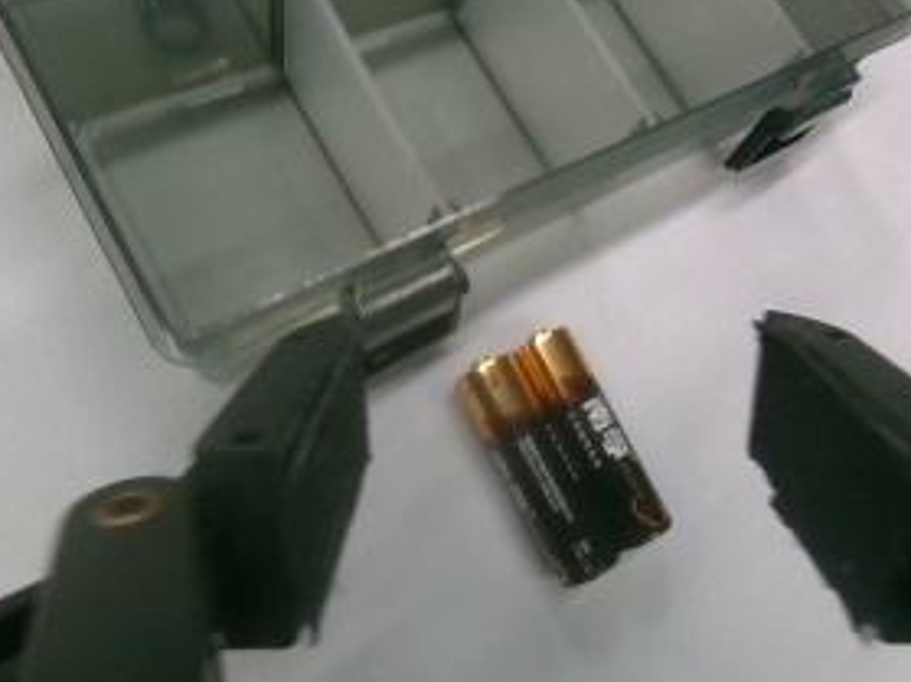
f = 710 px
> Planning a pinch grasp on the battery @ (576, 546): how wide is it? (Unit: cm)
1.3 centimetres
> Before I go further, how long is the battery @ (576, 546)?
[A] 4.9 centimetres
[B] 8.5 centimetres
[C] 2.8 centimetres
A
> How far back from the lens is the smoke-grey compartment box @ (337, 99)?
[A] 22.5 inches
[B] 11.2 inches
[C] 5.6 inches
C
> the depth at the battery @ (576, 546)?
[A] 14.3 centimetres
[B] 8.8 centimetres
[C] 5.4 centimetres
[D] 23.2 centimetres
A
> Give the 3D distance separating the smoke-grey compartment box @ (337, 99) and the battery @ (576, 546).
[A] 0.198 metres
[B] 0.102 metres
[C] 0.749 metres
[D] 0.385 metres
B
